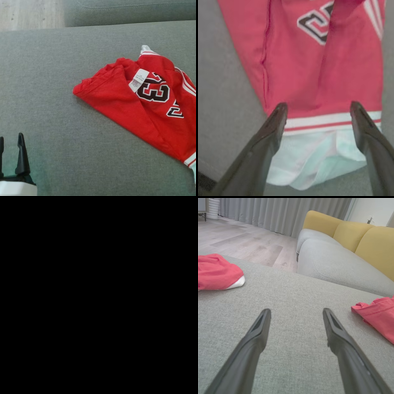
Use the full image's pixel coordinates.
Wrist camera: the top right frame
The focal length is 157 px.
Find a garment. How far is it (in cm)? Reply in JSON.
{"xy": [302, 71], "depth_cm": 16.5}
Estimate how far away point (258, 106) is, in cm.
17.9
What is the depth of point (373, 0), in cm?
17.7
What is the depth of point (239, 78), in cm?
18.0
